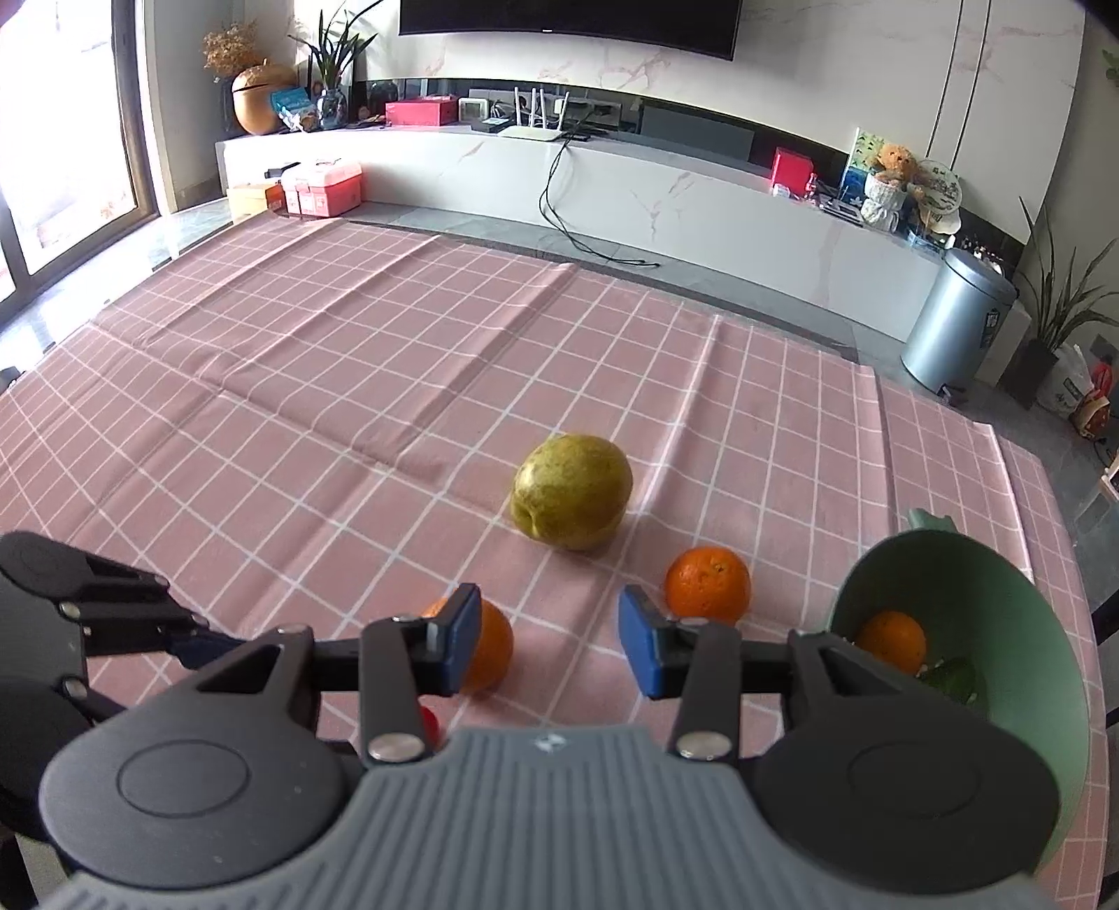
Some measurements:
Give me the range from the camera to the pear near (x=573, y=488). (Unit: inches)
10.3in
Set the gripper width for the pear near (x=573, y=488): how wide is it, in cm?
6.0cm
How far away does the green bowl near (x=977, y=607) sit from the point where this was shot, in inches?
9.0in
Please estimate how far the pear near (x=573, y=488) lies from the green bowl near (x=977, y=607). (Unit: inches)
10.1in
